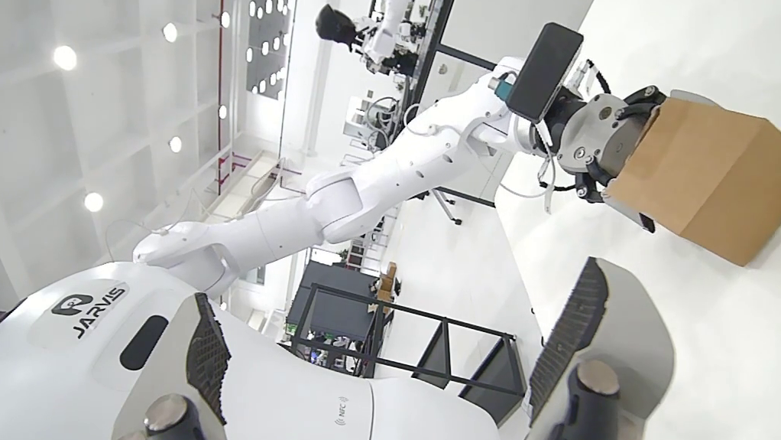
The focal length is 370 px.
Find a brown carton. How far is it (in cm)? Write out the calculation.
Location: (721, 177)
Edges: (678, 234), (754, 117)
Span in the image = √((754 − 678)² + (234 − 117)²) = 140 px
True span ≈ 8.2 cm
Depth = focal length × true span ÷ span in the image = 370 × 8.2 ÷ 140 = 21.7 cm
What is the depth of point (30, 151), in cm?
405.4
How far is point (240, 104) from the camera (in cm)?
645.6
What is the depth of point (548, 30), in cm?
26.7
